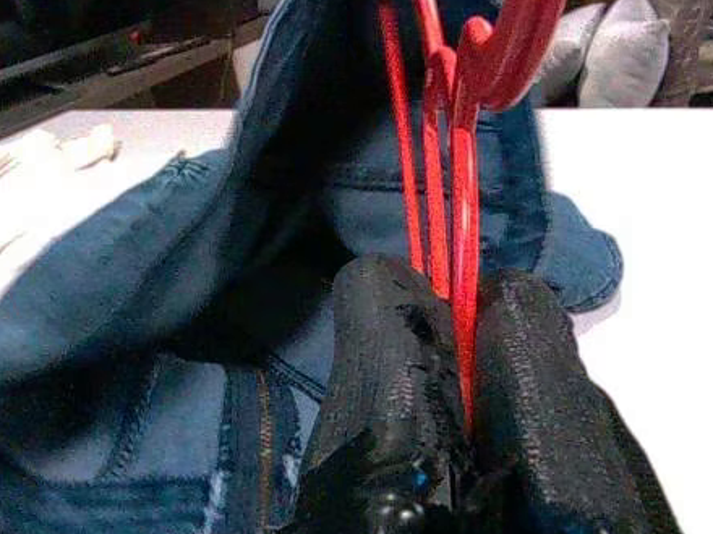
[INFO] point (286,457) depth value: 11 inches
